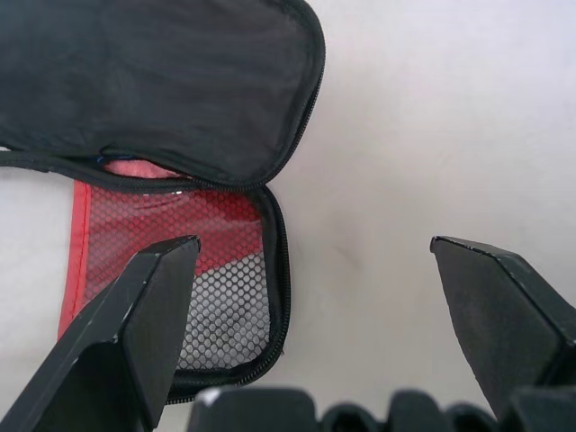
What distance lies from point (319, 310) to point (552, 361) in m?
0.126

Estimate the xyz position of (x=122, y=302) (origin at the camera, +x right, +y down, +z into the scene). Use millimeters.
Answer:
(-29, 15, 63)

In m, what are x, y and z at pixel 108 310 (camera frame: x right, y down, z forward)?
(-0.032, 0.016, 0.062)

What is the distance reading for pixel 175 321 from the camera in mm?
81

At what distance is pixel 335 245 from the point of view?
19.2 centimetres

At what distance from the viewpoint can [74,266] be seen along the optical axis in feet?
0.653

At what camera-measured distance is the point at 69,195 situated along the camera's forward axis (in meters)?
0.209

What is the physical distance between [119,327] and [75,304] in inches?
6.43

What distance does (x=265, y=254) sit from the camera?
7.60 inches

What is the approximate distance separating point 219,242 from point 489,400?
0.146 meters

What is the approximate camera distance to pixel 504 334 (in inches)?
2.79

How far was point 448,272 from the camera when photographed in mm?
97

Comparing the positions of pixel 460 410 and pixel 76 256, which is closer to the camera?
pixel 460 410

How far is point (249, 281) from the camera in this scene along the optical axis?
0.190 metres

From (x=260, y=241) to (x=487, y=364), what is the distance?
0.439 feet

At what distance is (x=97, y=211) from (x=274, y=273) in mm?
108

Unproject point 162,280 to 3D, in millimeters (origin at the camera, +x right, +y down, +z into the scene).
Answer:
(-26, 13, 73)

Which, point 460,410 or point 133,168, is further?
point 133,168

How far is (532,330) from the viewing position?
0.064 metres

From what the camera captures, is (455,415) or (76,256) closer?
(455,415)
